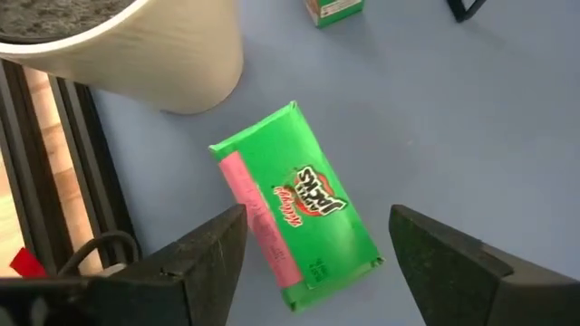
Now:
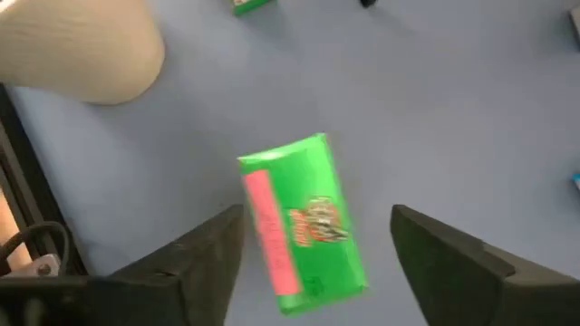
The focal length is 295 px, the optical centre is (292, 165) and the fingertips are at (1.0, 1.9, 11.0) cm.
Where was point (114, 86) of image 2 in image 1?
[191, 95]
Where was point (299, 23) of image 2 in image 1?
[385, 35]
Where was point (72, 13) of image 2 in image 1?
[180, 20]
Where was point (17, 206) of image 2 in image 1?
[94, 214]
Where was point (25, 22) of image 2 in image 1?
[143, 27]
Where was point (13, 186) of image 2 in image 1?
[91, 193]
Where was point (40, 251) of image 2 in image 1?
[111, 260]
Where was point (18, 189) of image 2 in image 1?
[96, 196]
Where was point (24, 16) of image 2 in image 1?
[142, 22]
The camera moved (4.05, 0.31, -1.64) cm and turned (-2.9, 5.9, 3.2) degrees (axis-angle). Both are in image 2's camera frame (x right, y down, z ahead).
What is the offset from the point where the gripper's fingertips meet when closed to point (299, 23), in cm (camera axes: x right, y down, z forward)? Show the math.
Same point in image 1: (385, 35)
Lens distortion: small
Corrected for the turn = (385, 35) rotated by (2.9, -5.9, -3.2) degrees = (347, 16)
Disparity in x = 347 - 299 = 48 px
Pixels from centre = 347 - 292 = 55 px
Depth = (focal length * move right - pixels from centre * move ahead) / disparity = (295 * 4.05 - 55 * (-1.64)) / 48 = (1194.75 - (-90.2)) / 48 = 1284.95 / 48 = 26.8 cm
Right of the camera ~ 0.6 cm
Down from the camera ~ -13.0 cm
From the fingertips = (right, down, depth) - fingertips = (0.6, -13.0, 26.8) - (1.0, 1.9, 11.0) = (-0.4, -14.9, 15.8) cm
Would closing now pinch that exact spot? no
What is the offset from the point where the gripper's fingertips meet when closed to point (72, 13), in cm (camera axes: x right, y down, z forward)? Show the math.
Same point in image 1: (180, 20)
Lens distortion: small
Corrected for the turn = (180, 20) rotated by (2.9, -5.9, -3.2) degrees = (131, 1)
Disparity in x = 131 - 72 = 59 px
Pixels from centre = 131 - 292 = -161 px
Depth = (focal length * move right - pixels from centre * move ahead) / disparity = (295 * 4.05 - (-161) * (-1.64)) / 59 = (1194.75 - 264.04) / 59 = 930.71 / 59 = 15.8 cm
Right of the camera ~ -12.0 cm
Down from the camera ~ -8.4 cm
From the fingertips = (right, down, depth) - fingertips = (-12.0, -8.4, 15.8) - (1.0, 1.9, 11.0) = (-13.0, -10.3, 4.8) cm
Would closing now pinch that exact spot? no
